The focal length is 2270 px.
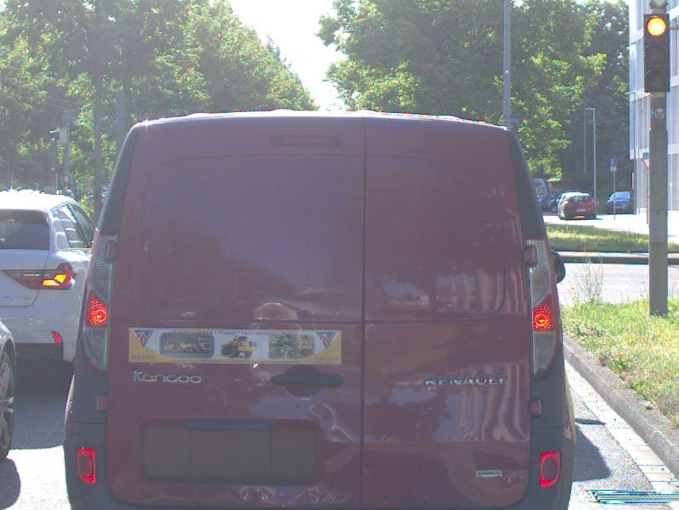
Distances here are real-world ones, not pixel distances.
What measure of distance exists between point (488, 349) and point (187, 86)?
70.2 metres

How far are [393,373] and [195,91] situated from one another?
70084mm

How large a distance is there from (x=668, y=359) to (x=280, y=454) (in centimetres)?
1049

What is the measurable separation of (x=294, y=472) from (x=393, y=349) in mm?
530

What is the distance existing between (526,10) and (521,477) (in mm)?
58902

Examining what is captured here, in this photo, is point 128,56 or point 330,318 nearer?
point 330,318

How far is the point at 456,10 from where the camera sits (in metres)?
67.6

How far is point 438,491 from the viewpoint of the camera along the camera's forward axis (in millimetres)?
7494

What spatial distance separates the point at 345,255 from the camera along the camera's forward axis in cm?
750

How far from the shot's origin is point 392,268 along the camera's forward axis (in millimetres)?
7501

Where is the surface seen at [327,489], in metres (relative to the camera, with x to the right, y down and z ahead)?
(-0.04, 0.77, 7.51)

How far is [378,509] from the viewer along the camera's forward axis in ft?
24.6

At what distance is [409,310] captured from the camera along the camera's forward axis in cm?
751

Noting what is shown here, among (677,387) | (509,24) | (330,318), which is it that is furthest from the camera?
(509,24)

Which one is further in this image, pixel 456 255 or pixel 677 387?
pixel 677 387

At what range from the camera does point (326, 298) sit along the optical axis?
294 inches

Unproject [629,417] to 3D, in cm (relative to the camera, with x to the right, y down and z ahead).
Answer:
(196, 109, 1530)

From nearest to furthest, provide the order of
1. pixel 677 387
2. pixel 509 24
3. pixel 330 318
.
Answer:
pixel 330 318
pixel 677 387
pixel 509 24

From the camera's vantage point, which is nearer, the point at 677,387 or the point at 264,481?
the point at 264,481

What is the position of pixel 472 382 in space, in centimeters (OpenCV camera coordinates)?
(44, 42, 753)

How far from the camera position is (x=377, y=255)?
24.6 feet

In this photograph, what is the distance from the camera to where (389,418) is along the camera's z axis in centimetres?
746

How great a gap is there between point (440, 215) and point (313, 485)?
0.98m
